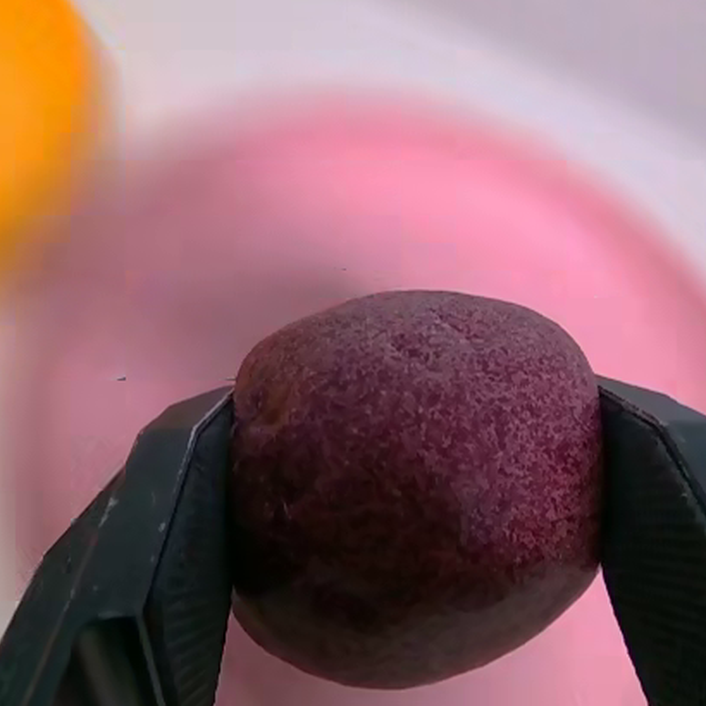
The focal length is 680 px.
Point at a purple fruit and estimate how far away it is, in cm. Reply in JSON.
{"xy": [417, 443], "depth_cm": 7.4}
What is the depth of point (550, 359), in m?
0.086
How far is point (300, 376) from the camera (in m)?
0.082
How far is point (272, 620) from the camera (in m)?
0.082
